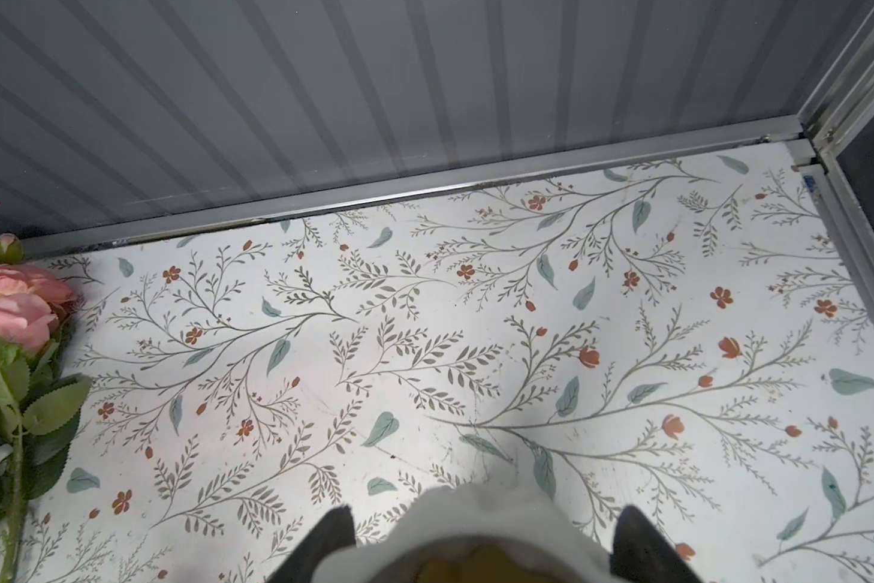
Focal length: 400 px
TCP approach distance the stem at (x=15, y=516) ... 6 inches
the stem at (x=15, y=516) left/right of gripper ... left
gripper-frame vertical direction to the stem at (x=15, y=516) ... down
